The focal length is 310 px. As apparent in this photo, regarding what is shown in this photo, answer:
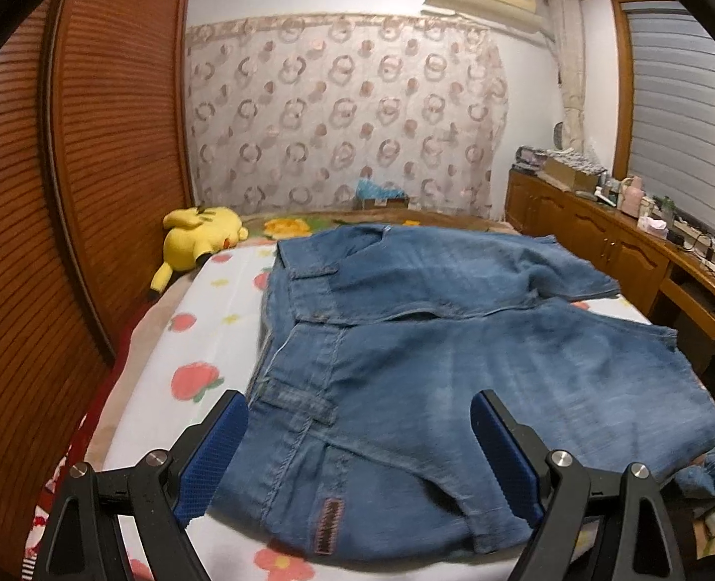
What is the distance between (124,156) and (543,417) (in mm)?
1119

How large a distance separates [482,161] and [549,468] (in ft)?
7.94

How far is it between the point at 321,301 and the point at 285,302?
1.50 inches

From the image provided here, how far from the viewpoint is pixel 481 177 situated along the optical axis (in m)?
2.13

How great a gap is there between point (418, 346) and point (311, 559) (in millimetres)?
194

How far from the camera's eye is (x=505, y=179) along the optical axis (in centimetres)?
217.8

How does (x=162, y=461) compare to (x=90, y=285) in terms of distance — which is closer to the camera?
(x=162, y=461)

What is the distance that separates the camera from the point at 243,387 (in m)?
0.25

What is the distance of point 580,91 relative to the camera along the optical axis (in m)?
1.46

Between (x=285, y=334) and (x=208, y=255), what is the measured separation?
71.3 centimetres

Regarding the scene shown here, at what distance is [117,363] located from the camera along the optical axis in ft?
1.88

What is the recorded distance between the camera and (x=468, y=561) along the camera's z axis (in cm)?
12.5

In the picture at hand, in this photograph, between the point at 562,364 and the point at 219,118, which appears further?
the point at 219,118

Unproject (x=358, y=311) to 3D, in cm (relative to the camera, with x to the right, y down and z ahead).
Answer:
(0.0, 2.0, 30.5)

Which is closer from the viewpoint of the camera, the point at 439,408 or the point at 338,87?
the point at 439,408

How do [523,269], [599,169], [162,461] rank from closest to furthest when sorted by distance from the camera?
[162,461]
[523,269]
[599,169]

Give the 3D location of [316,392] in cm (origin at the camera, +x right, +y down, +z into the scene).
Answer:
(-3.0, 7.3, 21.6)

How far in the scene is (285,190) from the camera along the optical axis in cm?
214.5

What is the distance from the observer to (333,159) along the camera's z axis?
2070 millimetres

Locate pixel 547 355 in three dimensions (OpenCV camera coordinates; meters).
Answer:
(0.192, 0.062, 0.267)

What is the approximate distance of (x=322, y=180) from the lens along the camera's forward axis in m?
2.14

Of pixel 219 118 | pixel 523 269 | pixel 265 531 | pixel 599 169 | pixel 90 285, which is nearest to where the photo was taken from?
pixel 265 531

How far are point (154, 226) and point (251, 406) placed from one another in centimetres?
100.5
